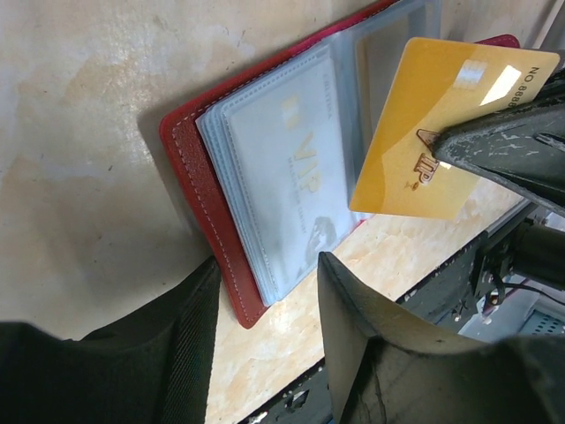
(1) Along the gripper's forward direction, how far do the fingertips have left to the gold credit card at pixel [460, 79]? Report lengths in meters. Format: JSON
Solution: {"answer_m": 0.045}
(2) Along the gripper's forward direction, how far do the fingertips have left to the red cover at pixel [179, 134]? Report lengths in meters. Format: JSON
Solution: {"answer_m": 0.010}
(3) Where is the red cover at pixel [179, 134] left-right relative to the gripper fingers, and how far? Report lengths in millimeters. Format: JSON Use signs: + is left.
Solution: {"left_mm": 27}
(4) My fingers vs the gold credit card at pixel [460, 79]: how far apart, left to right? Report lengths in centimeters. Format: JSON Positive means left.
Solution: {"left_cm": -7.0}
